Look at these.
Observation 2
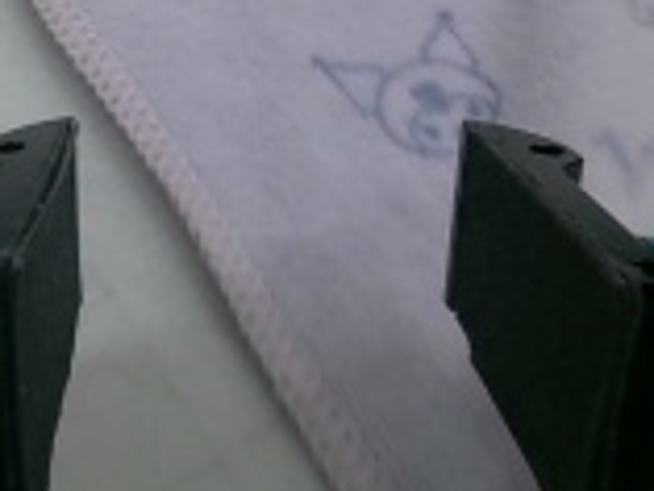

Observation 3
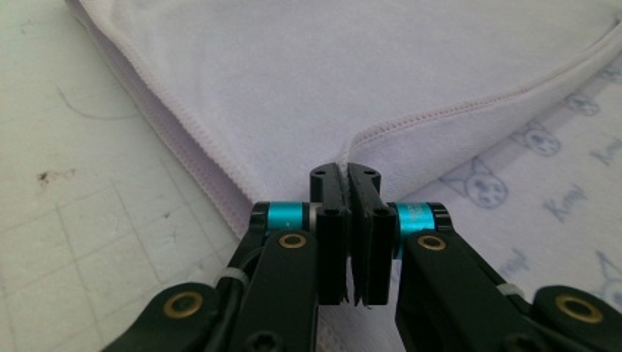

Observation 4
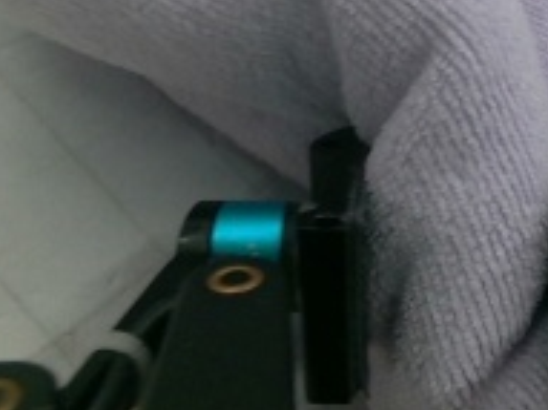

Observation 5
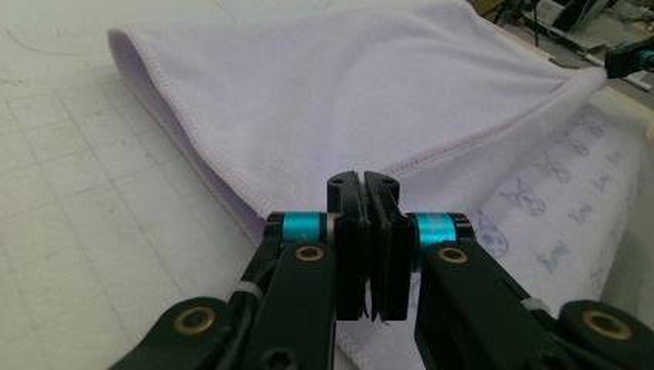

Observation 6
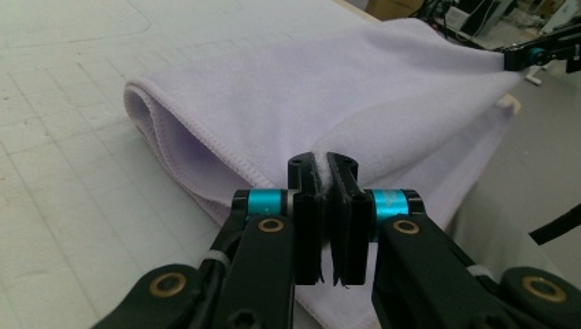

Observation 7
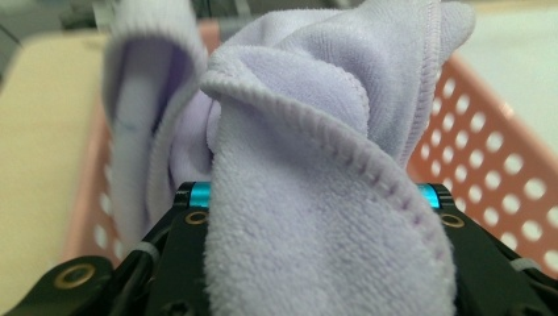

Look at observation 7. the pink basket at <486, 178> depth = 16.7 cm
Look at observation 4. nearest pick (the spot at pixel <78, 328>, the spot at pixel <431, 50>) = the spot at pixel <431, 50>
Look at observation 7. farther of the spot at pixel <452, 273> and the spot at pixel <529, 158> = the spot at pixel <529, 158>
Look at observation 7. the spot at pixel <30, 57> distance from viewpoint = 31.6 cm
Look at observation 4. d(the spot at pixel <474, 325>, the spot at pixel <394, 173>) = 2.1 cm
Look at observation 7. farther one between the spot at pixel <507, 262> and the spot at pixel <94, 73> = the spot at pixel <94, 73>
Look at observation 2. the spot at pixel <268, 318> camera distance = 12.0 cm
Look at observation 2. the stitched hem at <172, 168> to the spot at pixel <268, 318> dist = 2.6 cm
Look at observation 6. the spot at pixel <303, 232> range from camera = 8.2 cm
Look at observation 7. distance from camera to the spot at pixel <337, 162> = 6.6 cm
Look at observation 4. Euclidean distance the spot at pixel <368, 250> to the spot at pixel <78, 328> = 4.6 cm
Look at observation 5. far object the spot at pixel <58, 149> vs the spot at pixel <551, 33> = the spot at pixel <551, 33>
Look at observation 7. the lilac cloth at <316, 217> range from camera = 6.4 cm
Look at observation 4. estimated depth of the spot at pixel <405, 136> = 7.2 cm
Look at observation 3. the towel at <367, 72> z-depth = 18.5 cm
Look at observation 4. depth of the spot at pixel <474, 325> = 7.3 cm
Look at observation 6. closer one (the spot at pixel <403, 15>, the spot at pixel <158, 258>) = the spot at pixel <158, 258>
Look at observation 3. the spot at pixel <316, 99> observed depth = 16.5 cm
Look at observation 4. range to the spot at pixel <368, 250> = 7.7 cm
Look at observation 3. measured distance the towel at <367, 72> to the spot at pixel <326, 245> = 13.4 cm
